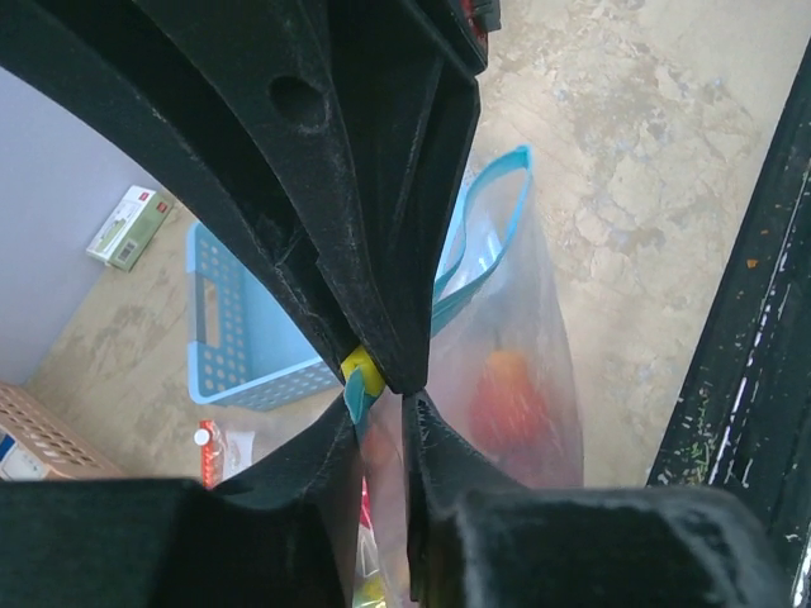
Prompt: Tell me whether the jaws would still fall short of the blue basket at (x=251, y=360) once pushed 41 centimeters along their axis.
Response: No.

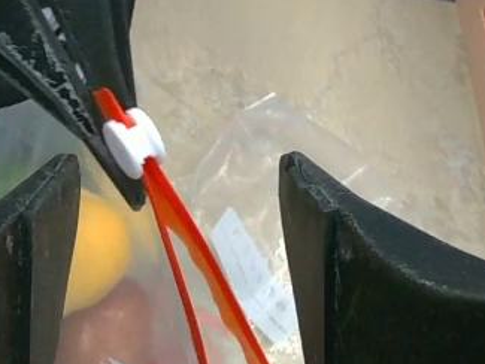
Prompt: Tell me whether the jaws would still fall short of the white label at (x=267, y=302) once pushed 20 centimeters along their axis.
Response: No.

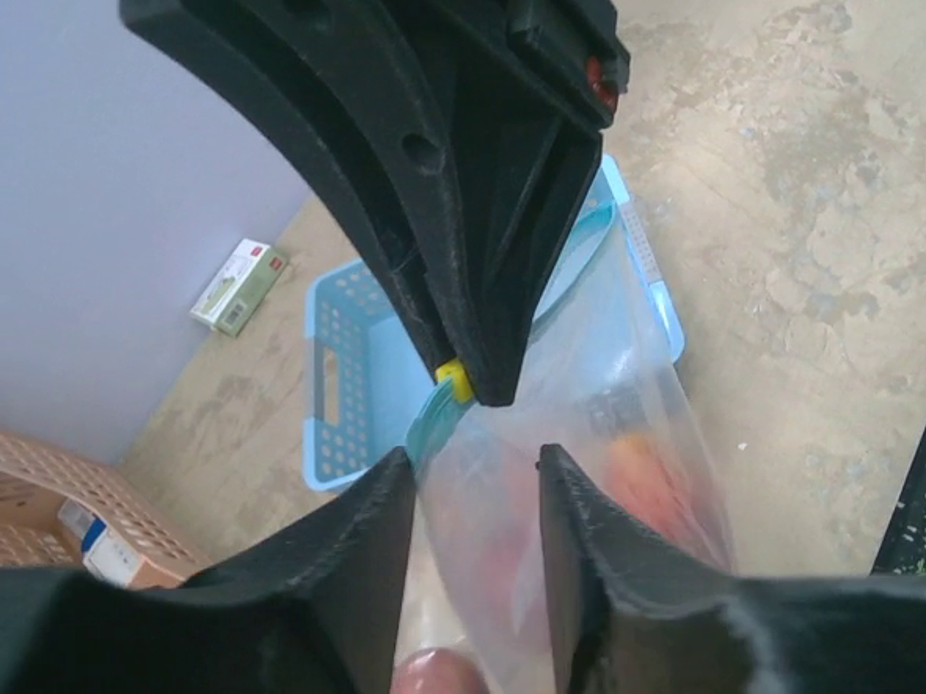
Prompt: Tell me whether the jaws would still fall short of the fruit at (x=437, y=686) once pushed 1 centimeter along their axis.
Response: Yes.

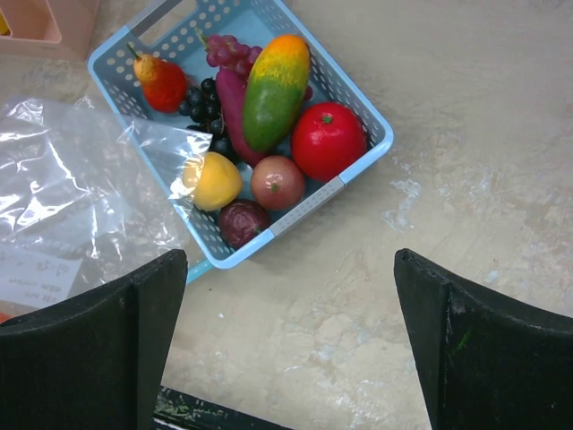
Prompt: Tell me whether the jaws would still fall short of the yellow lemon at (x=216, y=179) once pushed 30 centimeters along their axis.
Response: No.

